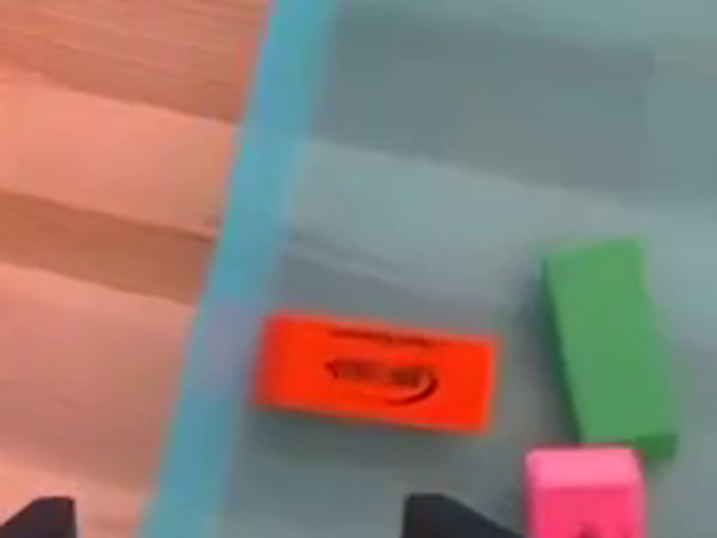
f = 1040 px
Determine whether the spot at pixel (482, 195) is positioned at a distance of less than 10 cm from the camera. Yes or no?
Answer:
no
